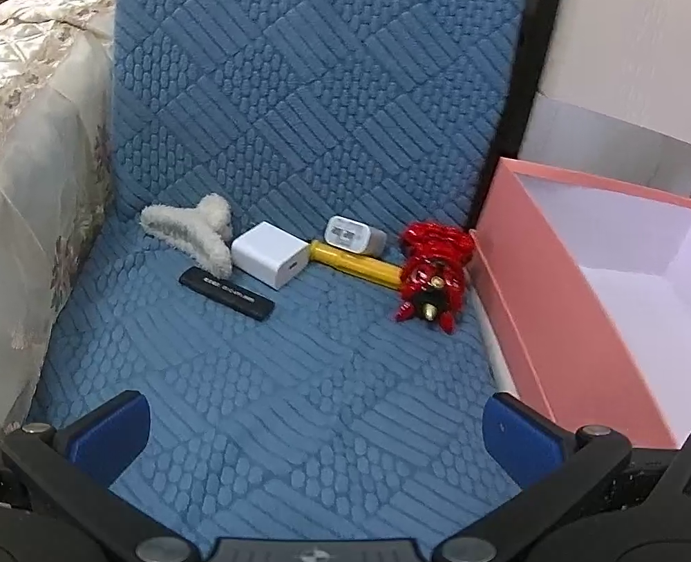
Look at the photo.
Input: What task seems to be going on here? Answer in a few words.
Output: Probably putting small items into the box
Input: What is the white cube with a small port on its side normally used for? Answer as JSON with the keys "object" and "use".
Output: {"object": "white charger cube", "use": "charging electronic devices"}
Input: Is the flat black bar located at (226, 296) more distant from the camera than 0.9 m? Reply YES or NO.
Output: NO
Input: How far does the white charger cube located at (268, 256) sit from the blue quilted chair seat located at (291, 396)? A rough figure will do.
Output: 0.13 m
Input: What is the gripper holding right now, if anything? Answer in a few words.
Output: Nothing
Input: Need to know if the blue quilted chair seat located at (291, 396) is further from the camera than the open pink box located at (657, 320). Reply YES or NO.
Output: NO
